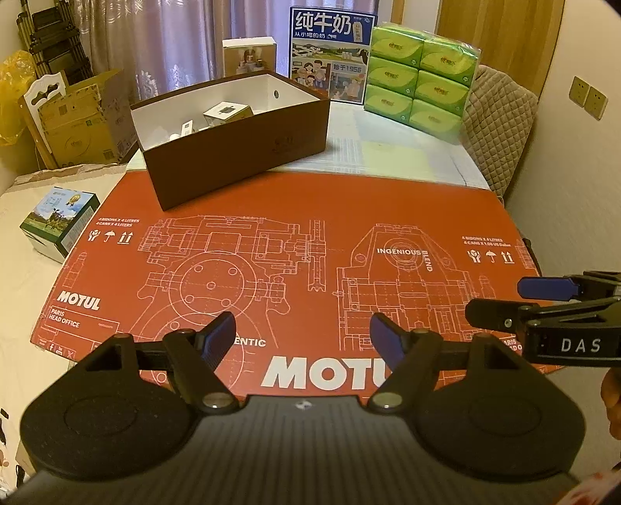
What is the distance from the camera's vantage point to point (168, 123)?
1.818ft

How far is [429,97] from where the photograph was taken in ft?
1.944

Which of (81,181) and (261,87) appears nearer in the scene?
(261,87)

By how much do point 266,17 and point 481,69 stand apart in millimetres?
1180

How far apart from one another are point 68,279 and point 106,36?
1.819m

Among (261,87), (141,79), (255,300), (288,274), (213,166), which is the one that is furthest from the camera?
(141,79)

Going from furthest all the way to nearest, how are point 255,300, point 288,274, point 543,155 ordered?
point 543,155, point 288,274, point 255,300

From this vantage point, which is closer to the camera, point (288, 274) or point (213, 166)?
point (288, 274)

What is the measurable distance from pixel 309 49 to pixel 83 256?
2.334 ft

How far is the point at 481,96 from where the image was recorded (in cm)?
70.6

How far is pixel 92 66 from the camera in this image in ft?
4.182

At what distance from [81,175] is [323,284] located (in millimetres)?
1223

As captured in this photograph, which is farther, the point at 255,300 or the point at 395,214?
the point at 395,214

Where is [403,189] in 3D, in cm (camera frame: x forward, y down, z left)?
(50.3, -10.3, -18.4)

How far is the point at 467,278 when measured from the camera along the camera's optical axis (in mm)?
370

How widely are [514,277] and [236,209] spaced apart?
0.463 metres

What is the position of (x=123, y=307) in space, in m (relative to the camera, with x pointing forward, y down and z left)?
(0.315, 0.079, 0.231)

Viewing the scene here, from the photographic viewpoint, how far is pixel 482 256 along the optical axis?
399mm

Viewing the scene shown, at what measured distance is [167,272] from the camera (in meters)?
0.358

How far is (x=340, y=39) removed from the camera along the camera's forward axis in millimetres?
611

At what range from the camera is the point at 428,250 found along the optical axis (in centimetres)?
40.4

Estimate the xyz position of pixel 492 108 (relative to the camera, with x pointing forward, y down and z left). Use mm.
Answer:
(729, -455, -628)

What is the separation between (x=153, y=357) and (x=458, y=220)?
497 mm
